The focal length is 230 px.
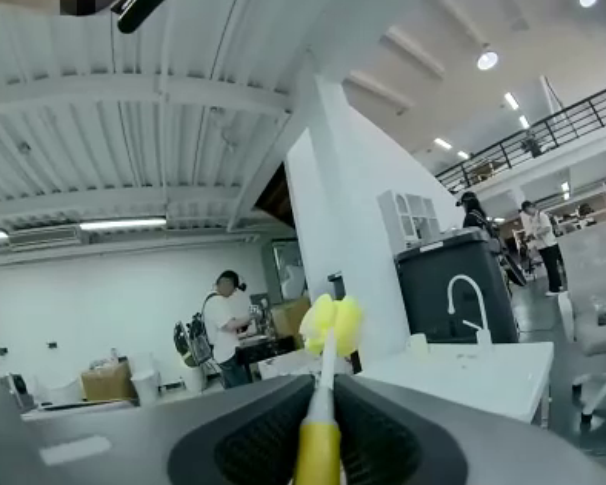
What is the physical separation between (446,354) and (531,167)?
559.0 centimetres

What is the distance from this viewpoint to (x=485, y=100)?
161.68 inches

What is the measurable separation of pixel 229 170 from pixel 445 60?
5618 millimetres

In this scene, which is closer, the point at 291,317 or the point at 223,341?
the point at 223,341

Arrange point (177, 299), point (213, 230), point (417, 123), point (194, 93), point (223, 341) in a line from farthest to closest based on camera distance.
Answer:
1. point (417, 123)
2. point (213, 230)
3. point (177, 299)
4. point (223, 341)
5. point (194, 93)

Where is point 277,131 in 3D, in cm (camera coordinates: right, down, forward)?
(-23.8, -100.0, 201.4)

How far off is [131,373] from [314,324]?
467.8cm

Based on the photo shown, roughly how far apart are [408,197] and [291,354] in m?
2.260

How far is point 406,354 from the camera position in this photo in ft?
3.331

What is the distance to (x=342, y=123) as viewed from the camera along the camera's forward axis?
1.406 metres

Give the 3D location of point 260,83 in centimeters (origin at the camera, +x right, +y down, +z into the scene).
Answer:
(-36.8, -131.7, 174.9)

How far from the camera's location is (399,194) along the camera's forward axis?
2.590 m

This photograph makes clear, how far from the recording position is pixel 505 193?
13.864 feet

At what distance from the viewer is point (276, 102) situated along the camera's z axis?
180.7 centimetres

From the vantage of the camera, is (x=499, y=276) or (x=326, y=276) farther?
(x=326, y=276)

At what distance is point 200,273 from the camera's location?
407.7 cm

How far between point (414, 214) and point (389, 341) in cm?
199.1

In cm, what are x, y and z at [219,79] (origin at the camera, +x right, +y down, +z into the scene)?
(-67.3, -128.3, 160.9)

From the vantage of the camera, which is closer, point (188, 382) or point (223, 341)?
point (223, 341)

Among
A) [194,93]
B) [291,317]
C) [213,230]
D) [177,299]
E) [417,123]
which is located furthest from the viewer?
[417,123]

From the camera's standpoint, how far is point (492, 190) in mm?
4441

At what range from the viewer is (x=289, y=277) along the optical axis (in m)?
2.919

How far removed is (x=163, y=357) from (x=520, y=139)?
8647mm
